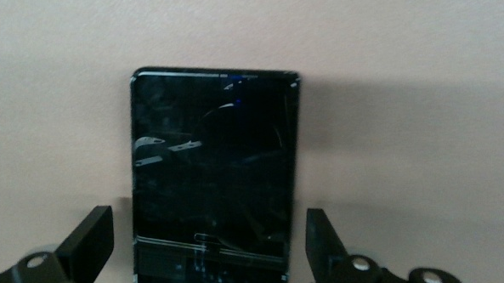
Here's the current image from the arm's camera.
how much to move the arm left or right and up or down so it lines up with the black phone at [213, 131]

0.2 cm right, 4.7 cm up

